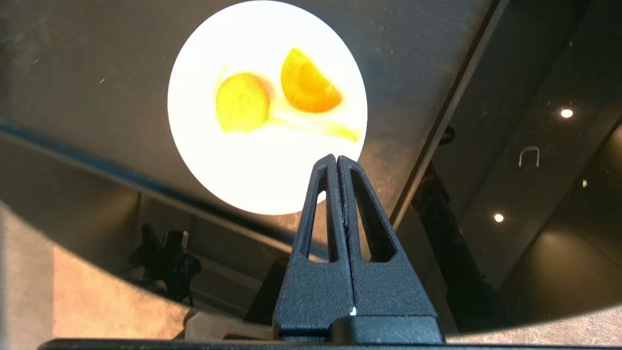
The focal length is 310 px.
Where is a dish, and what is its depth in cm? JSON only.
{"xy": [259, 172], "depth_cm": 20.9}
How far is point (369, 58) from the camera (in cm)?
20.7
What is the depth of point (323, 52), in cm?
19.3
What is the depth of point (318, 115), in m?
0.209
